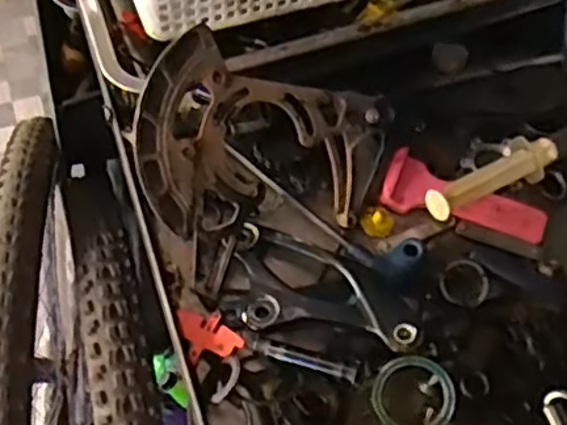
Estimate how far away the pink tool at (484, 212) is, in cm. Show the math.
Edge pixels: (386, 171), (541, 242)
Physical span parallel to the image plane: about 12.8 cm
Span in pixels = sqrt((541 - 386)^2 + (242 - 171)^2) = 170 px
Focal length: about 760 px
Depth = focal length * physical span / span in pixels = 760 * 12.8 / 170 = 57.2 cm
